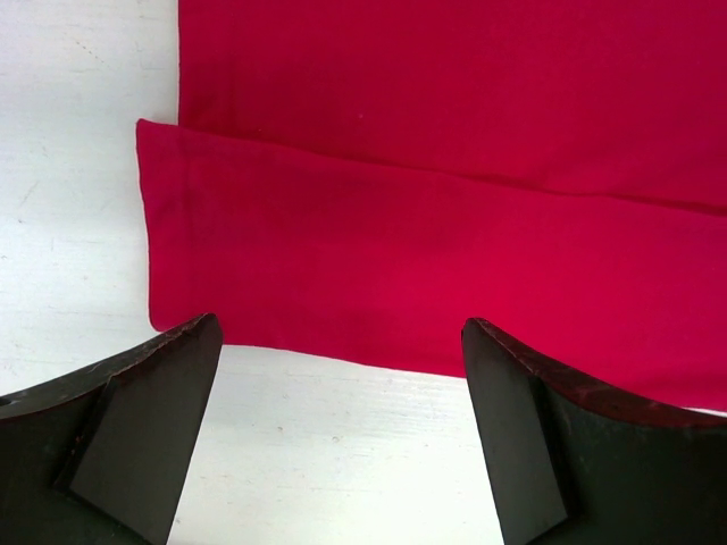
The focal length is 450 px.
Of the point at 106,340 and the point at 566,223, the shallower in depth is the point at 566,223.
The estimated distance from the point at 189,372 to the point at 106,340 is 160 millimetres.
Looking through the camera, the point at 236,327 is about 245 millimetres away.
